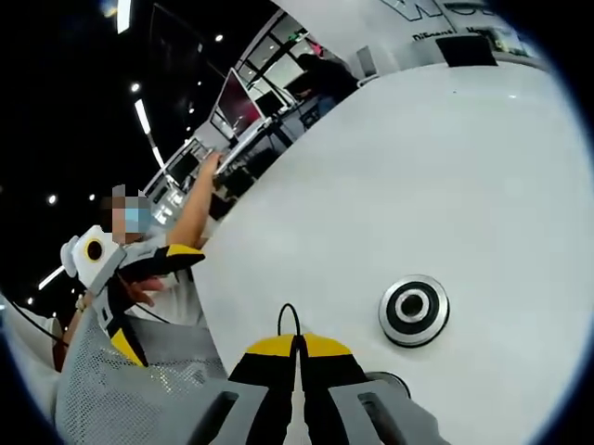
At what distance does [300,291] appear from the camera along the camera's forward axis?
17.7 cm

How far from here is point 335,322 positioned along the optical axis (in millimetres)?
134

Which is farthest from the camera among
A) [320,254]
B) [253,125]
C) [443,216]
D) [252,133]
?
[253,125]

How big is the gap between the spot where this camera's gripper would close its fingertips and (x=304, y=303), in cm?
3.9

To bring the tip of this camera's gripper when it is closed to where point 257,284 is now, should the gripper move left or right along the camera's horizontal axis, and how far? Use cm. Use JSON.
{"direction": "left", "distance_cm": 5.3}

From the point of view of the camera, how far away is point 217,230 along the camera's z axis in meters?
0.48

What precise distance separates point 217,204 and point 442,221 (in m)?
3.85

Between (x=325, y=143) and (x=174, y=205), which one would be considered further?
(x=174, y=205)

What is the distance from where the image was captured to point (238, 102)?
0.57 meters

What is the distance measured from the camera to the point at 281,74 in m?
2.84

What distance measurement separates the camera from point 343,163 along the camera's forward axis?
11.27 inches

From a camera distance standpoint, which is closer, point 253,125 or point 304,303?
point 304,303

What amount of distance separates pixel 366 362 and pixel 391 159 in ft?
0.74

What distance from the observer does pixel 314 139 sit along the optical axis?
484 millimetres

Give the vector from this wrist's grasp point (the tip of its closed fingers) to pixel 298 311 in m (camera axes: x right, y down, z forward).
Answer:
(-0.005, 0.003, 0.037)

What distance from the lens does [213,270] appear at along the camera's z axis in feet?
1.11

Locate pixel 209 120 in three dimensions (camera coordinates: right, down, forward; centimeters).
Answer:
(-258.3, -336.3, 450.3)

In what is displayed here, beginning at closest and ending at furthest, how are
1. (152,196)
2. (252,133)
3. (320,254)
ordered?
(320,254)
(252,133)
(152,196)

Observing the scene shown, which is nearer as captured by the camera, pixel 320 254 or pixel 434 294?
pixel 434 294

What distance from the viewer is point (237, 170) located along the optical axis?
3.27m

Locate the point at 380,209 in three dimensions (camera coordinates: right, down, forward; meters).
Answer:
(0.080, -0.027, 0.180)

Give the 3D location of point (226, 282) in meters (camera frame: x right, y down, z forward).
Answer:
(-0.108, 0.069, 0.276)

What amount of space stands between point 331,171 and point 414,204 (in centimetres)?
16.4

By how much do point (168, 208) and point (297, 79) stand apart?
4.42m

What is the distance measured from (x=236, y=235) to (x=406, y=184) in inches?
12.10

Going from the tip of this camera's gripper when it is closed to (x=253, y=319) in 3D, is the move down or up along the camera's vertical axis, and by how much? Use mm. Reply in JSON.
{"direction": "down", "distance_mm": 25}

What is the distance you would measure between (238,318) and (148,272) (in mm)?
129
